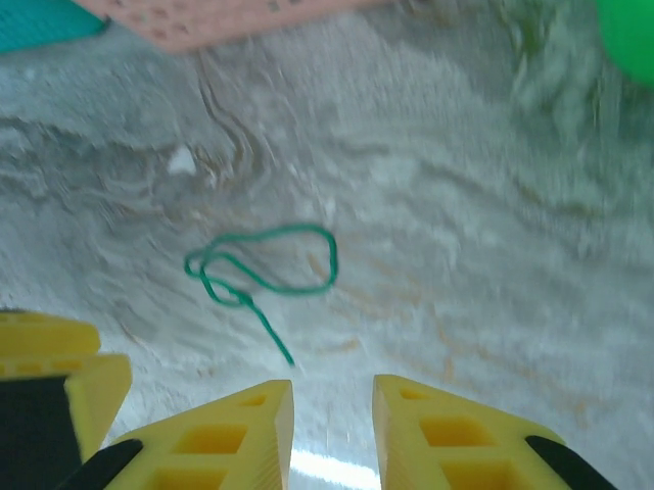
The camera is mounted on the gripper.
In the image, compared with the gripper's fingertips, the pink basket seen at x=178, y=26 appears higher.
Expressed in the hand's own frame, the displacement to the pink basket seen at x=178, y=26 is 8.5 cm left, 8.9 cm up and 18.4 cm forward.
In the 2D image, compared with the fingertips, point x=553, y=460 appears lower.
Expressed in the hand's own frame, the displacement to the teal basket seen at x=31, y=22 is 19.7 cm left, 9.4 cm up and 23.2 cm forward.
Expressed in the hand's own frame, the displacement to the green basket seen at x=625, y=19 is 9.8 cm right, 8.4 cm up and 8.2 cm forward.
